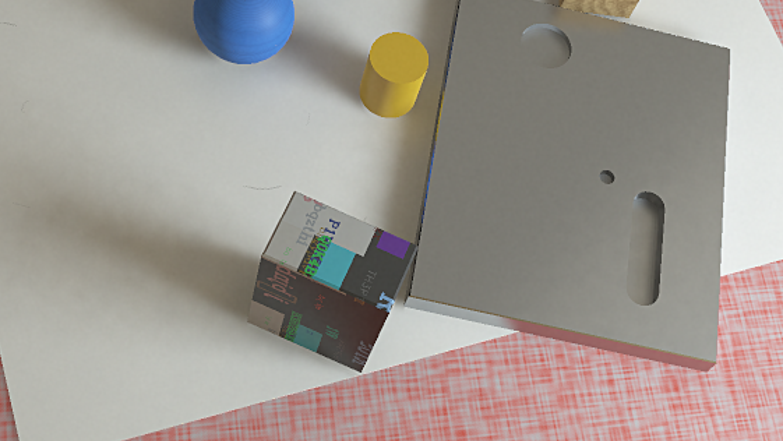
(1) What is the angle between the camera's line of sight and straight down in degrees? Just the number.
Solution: 27
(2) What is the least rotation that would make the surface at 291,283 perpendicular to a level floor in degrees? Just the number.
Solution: 0
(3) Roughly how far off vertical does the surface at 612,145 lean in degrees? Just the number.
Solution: 90
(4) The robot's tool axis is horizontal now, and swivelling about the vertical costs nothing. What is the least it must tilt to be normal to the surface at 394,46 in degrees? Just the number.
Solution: 90
